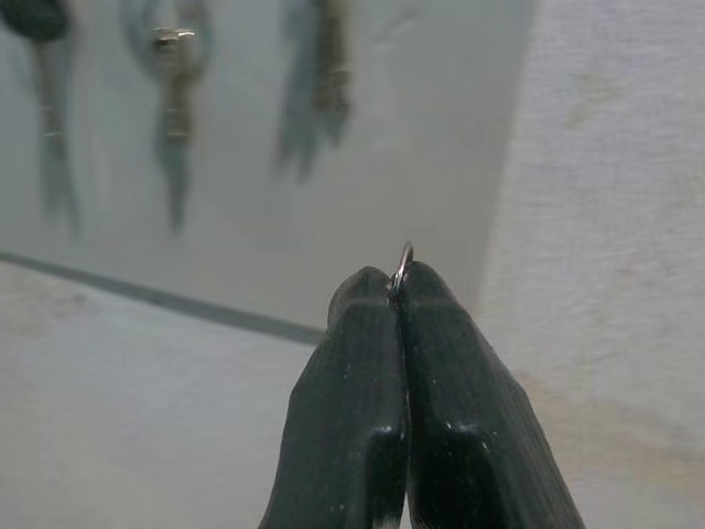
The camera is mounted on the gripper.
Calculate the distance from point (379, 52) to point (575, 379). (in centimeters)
14.2 centimeters

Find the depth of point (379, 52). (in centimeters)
15.0 centimeters

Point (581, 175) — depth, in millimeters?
149 millimeters

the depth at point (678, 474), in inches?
7.0 inches

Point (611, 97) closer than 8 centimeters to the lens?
nope

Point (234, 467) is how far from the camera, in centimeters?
25.3 centimeters

